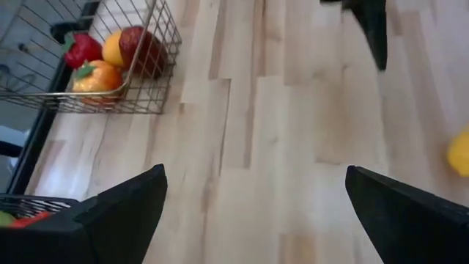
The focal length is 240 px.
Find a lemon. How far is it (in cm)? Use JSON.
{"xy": [111, 50], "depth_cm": 41.2}
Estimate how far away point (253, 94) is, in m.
0.382
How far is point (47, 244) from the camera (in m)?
0.047
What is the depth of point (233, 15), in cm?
45.7
